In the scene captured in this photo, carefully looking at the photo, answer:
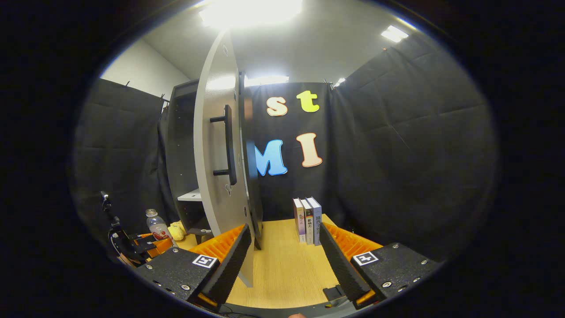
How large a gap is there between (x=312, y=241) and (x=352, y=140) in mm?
744

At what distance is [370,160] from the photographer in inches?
27.84

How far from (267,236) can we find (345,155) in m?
0.78

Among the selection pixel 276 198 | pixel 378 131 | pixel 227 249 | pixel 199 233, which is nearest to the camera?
pixel 227 249

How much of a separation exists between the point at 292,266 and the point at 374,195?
59.9cm

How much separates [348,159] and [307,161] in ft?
0.99

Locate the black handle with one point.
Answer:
(229,145)

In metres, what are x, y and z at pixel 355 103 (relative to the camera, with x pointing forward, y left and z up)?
(0.794, -0.497, 0.454)

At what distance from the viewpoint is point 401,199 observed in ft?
1.56

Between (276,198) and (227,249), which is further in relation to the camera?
(276,198)

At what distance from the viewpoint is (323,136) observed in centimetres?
103.5

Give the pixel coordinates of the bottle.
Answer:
(156,225)

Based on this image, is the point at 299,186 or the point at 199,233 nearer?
the point at 199,233

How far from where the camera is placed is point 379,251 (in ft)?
0.20

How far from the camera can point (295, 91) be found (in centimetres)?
106.8

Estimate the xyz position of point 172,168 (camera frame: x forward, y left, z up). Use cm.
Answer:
(39.6, 39.8, -2.5)

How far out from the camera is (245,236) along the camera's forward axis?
125 mm

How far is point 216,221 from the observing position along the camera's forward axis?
6.30 inches

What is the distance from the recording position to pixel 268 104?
104.0cm
